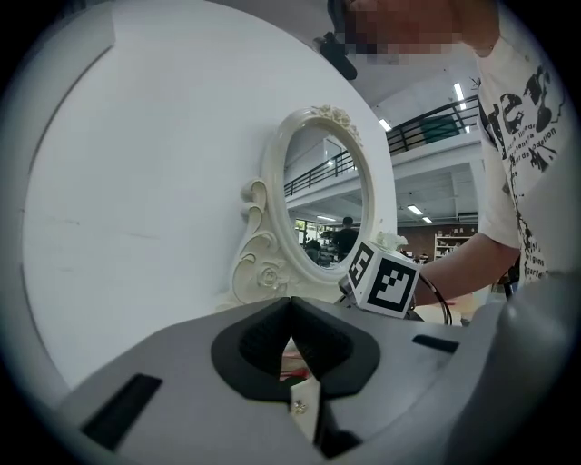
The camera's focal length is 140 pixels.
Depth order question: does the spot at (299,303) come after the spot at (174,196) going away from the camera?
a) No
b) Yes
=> a
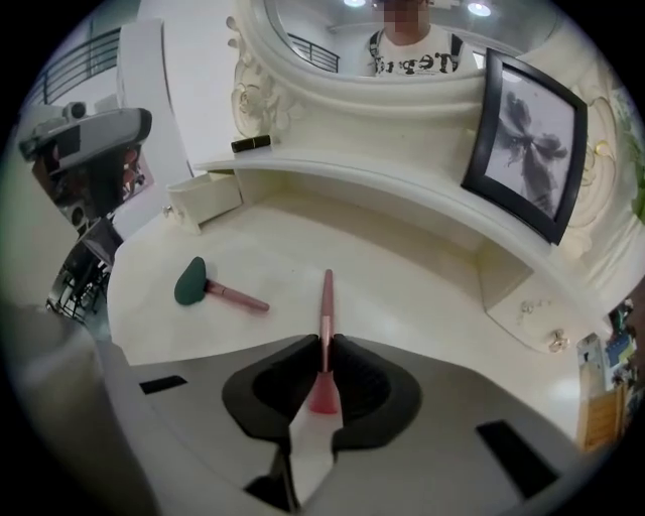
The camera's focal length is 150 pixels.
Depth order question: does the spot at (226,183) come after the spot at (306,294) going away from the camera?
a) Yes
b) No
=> a
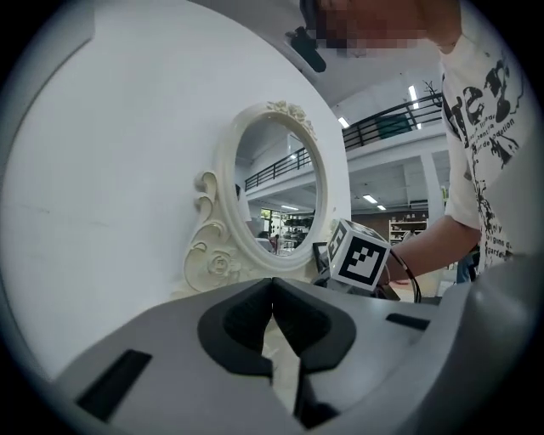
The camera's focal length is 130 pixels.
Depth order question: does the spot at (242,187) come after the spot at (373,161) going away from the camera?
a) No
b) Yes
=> a
